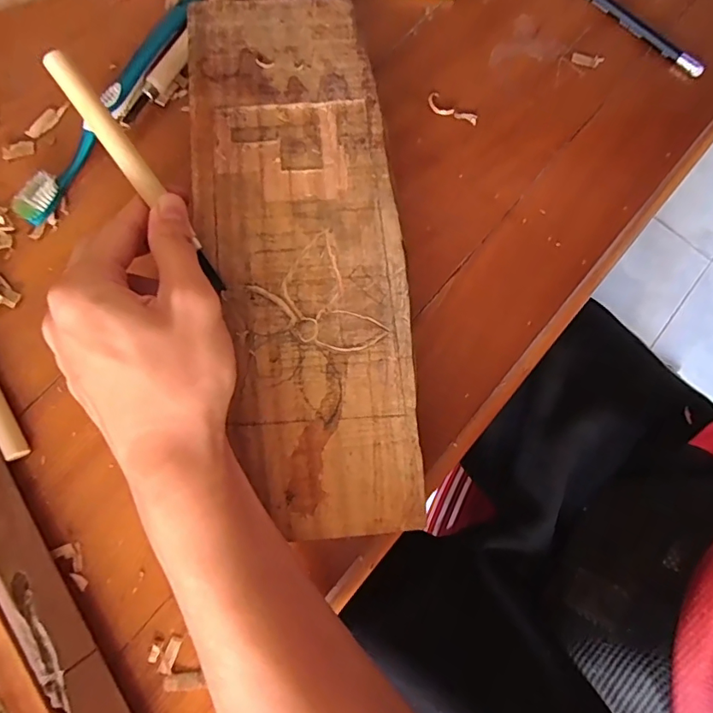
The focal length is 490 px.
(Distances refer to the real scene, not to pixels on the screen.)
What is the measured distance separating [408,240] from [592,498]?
25.8 centimetres

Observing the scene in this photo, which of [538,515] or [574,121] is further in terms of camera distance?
[538,515]

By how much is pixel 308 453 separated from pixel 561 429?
22.7cm

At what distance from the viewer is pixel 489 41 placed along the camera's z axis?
0.35 meters

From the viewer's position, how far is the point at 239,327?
260 mm

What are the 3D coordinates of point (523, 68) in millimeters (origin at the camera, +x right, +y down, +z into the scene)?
(117, -201, 344)

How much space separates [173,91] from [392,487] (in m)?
0.29

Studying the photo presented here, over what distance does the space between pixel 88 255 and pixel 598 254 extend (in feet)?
0.98

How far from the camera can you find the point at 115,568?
0.27m

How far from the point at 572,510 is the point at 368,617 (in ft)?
0.60

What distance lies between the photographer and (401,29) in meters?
0.35

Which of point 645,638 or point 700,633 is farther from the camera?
point 645,638

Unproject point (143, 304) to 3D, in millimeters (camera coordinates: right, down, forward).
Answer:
(-92, -22, 211)

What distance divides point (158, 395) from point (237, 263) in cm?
9.5

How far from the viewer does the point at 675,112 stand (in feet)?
1.14

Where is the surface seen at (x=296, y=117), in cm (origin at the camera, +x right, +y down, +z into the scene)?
(-3.5, -13.8, 28.5)

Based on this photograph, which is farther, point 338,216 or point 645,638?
point 645,638

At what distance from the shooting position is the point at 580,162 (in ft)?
1.10

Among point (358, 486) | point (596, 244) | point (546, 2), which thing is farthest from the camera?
point (546, 2)

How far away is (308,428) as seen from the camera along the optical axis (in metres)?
0.25

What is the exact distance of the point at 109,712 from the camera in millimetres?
248

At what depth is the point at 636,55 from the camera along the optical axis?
0.36 m

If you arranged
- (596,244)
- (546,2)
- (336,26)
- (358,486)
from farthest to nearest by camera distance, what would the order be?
1. (546,2)
2. (596,244)
3. (336,26)
4. (358,486)
